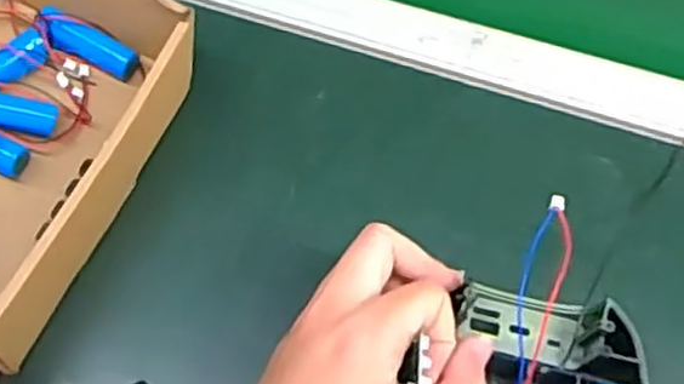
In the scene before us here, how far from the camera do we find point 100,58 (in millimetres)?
461

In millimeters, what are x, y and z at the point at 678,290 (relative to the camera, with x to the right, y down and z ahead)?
(169, 48, 453)

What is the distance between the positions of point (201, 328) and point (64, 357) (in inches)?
2.79

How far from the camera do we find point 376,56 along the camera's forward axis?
485mm

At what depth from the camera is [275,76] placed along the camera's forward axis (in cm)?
47.3

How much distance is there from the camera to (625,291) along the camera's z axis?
1.468 feet

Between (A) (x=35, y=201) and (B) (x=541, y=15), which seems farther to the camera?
(B) (x=541, y=15)

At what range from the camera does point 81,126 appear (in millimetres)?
448

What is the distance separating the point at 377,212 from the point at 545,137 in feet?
0.345

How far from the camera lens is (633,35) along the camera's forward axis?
3.665 feet

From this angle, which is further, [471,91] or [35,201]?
[471,91]

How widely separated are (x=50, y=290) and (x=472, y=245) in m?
0.221

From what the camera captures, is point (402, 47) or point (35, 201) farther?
point (402, 47)

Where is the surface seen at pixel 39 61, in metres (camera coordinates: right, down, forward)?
(-0.179, -0.077, 0.452)

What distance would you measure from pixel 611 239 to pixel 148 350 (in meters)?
0.250

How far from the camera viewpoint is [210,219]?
1.431ft

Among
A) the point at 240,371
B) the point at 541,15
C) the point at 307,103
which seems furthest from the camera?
the point at 541,15

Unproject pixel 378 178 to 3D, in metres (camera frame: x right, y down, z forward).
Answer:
(0.019, -0.008, 0.458)

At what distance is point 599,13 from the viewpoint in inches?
43.87

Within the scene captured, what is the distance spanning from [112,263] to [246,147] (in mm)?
100

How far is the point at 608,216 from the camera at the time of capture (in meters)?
0.463

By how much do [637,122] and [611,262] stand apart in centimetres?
8.7

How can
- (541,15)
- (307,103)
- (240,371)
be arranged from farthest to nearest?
(541,15)
(307,103)
(240,371)
